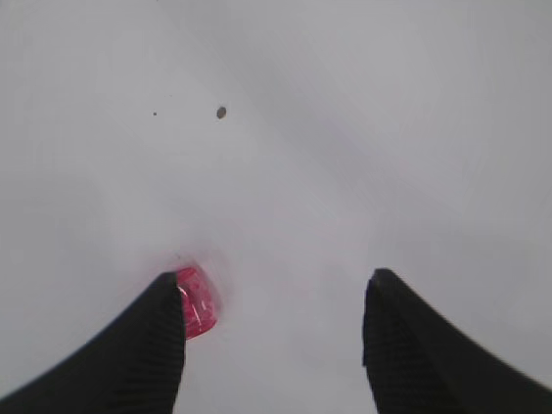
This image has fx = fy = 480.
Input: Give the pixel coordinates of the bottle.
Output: I don't see the bottle anywhere in the frame.
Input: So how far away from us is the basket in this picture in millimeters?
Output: I don't see the basket anywhere in the frame.
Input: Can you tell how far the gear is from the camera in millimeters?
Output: I don't see a gear.
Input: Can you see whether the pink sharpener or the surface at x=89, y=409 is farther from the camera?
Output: Probably the pink sharpener.
